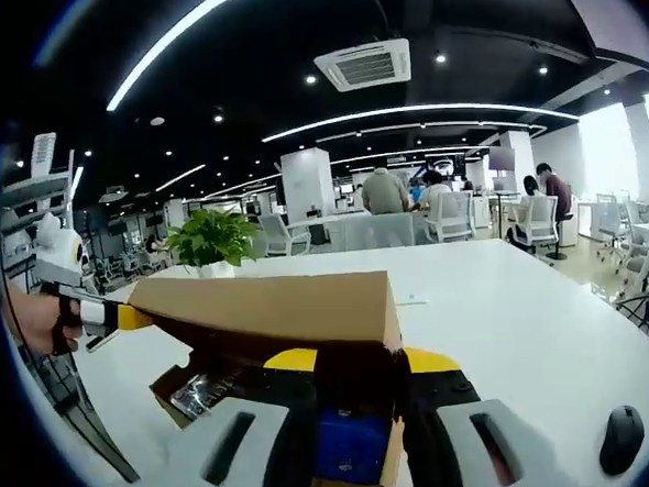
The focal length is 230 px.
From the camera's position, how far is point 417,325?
0.418 m

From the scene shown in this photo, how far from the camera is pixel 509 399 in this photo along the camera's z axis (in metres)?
0.170

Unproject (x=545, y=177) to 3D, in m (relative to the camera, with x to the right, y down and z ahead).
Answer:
(2.690, -0.849, 1.798)

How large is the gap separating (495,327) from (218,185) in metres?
6.542

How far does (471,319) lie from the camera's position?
0.381 meters

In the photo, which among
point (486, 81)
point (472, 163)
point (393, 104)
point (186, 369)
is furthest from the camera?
point (472, 163)

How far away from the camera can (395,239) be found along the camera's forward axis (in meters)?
1.303

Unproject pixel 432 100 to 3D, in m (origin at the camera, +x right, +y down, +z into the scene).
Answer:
(1.824, -2.551, 3.188)

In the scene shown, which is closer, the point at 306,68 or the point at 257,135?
the point at 306,68

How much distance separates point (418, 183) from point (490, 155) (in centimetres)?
250.9

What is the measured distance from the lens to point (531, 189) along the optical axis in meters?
1.945

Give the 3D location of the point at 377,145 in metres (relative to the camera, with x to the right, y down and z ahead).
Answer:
(1.315, -2.517, 5.450)

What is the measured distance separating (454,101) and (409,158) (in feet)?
7.281

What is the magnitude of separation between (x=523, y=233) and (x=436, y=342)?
2781 mm

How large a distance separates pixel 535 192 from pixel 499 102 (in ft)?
7.910

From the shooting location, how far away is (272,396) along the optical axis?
66 millimetres

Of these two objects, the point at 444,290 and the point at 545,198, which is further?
the point at 545,198

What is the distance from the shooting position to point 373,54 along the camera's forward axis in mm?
1712

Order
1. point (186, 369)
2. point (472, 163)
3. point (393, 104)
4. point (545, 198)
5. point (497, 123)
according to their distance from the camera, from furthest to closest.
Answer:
1. point (472, 163)
2. point (497, 123)
3. point (393, 104)
4. point (545, 198)
5. point (186, 369)

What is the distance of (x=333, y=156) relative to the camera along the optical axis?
5740 mm

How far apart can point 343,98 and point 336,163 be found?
8.472 feet

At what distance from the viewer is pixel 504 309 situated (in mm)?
371

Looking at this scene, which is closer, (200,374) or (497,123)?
(200,374)
